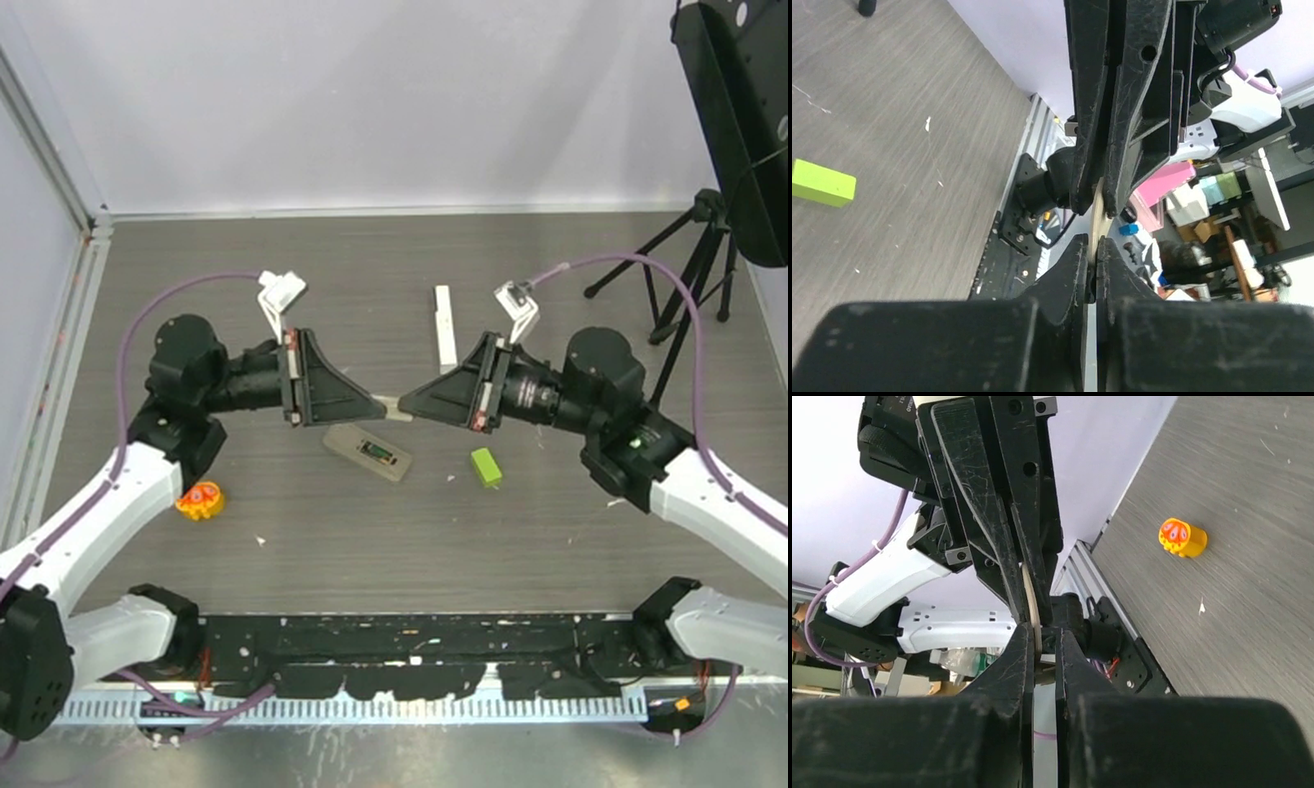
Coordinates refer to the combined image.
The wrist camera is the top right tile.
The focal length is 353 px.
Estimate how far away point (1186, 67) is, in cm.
20.2
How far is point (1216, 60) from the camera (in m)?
0.292
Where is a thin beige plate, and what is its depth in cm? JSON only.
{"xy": [1099, 208], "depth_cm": 15.2}
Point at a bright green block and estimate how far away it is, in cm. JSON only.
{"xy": [817, 182], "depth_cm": 30.9}
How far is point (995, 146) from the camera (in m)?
0.600
